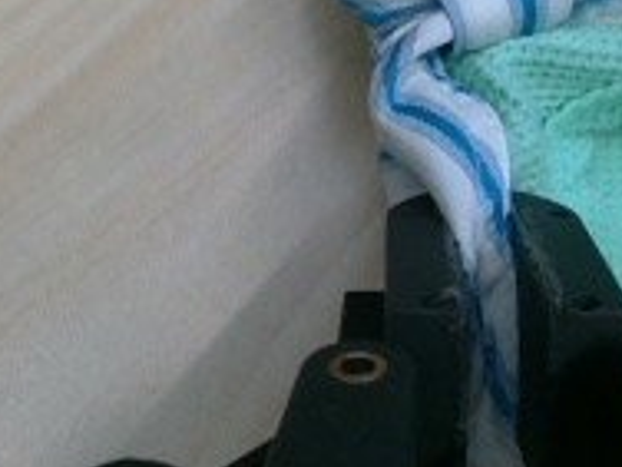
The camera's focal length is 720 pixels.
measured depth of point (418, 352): 8 centimetres
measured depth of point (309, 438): 6 centimetres
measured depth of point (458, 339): 8 centimetres
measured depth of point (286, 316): 12 centimetres
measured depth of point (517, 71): 11 centimetres
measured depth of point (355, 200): 13 centimetres
